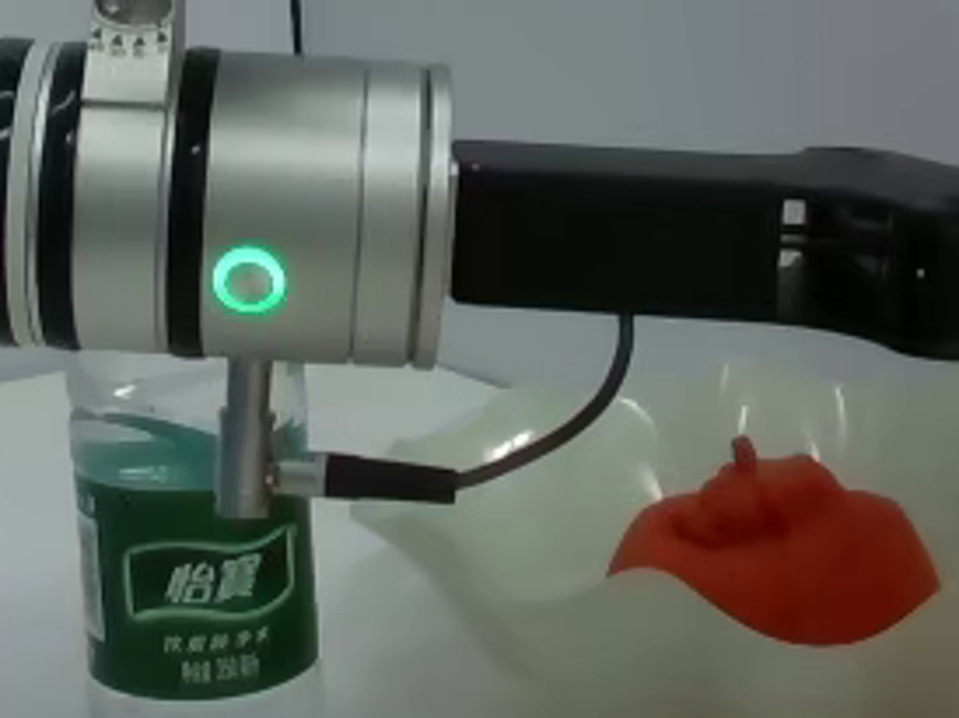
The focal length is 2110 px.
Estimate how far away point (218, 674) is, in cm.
51.3
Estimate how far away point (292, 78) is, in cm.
40.1
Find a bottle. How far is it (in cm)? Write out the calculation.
Location: (194, 600)
Endpoints: (84, 584), (308, 569)
Apparent span = √((308 - 84)² + (584 - 569)²) = 225 px
Real span ≈ 5.5 cm
Depth = focal length · real span / apparent span = 2110 · 5.5 / 225 = 51.6 cm
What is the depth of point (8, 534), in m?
0.740
